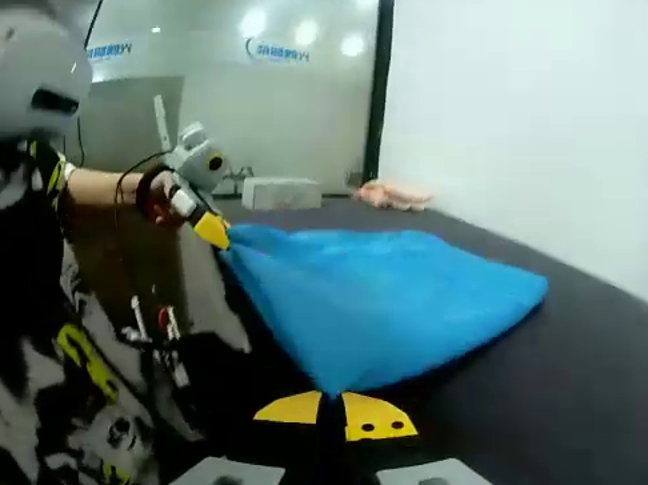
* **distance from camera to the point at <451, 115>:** 30.4 inches
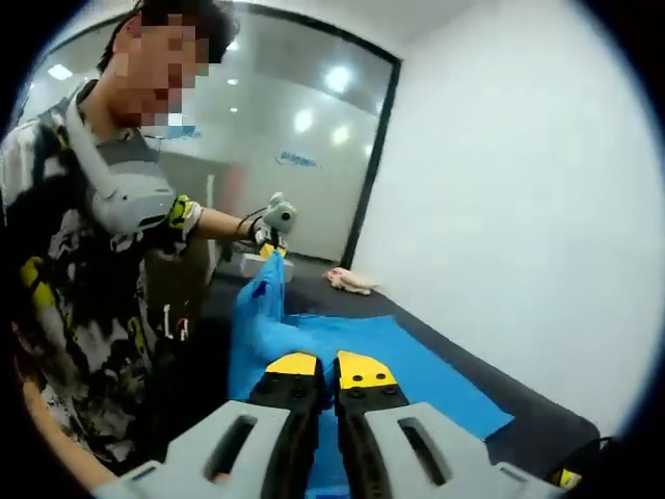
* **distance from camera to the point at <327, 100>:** 41.4 inches
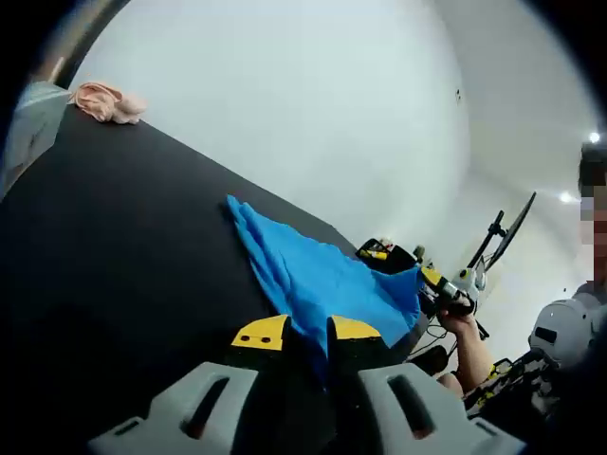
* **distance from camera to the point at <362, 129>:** 31.9 inches
